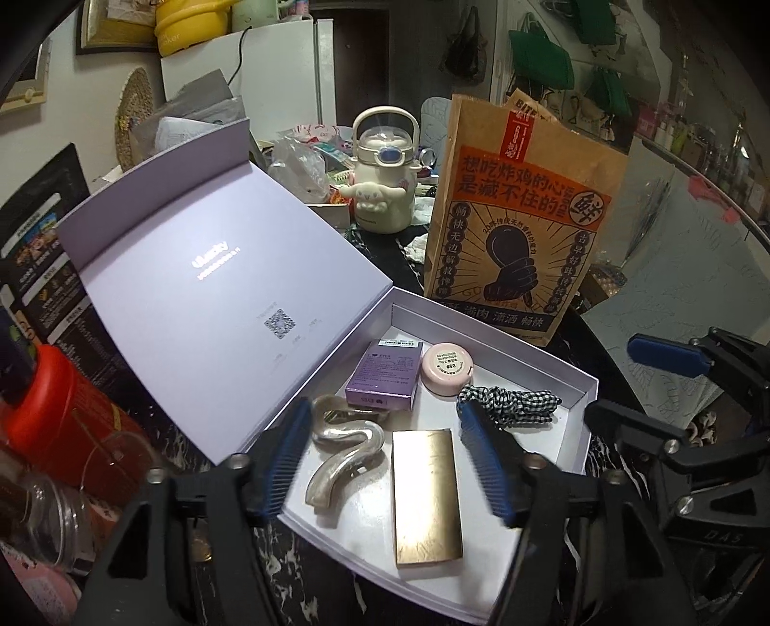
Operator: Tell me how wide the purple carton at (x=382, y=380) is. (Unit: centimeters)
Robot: Looks like 5.1 cm.
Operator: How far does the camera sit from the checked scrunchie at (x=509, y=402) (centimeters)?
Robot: Around 22.5 cm.
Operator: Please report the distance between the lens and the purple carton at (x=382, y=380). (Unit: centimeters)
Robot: The purple carton at (x=382, y=380) sits about 22.5 cm away.
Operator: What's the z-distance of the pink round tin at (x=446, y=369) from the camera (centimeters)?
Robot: The pink round tin at (x=446, y=369) sits about 26.1 cm away.
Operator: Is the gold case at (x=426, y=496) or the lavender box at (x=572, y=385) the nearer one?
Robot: The gold case is nearer the lens.
